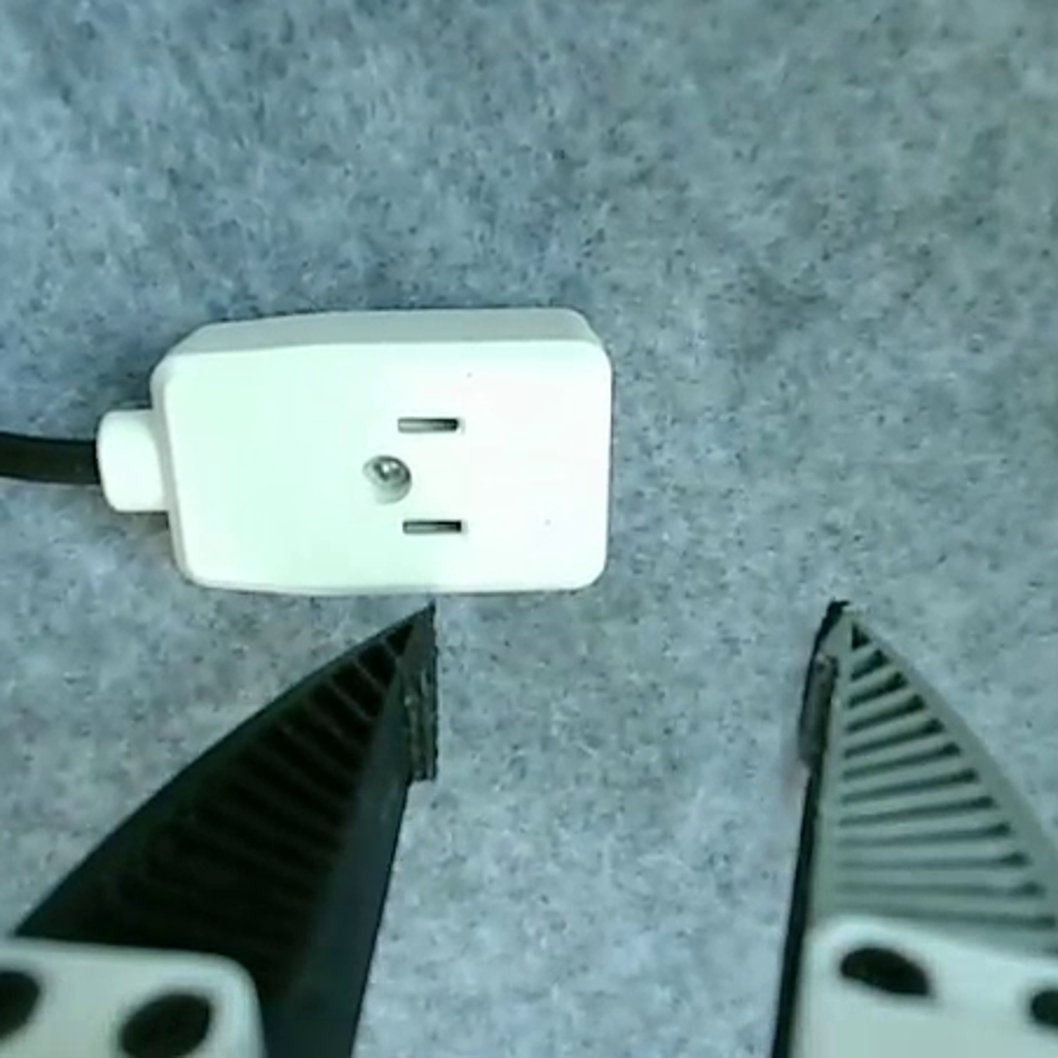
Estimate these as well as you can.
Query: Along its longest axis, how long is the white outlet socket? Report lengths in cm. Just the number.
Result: 5.7
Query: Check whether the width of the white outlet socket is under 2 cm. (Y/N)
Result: N
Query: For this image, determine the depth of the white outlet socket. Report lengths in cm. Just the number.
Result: 11.6
